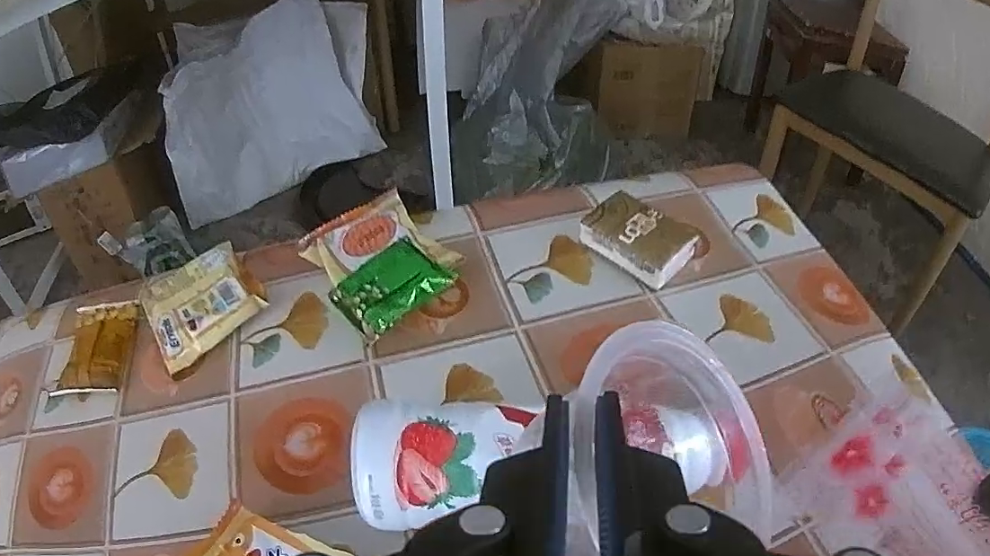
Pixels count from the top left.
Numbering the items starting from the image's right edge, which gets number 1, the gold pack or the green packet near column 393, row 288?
The gold pack.

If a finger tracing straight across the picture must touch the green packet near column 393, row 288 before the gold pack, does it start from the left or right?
Left.

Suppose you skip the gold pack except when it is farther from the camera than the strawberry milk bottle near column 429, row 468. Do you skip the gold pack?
No.

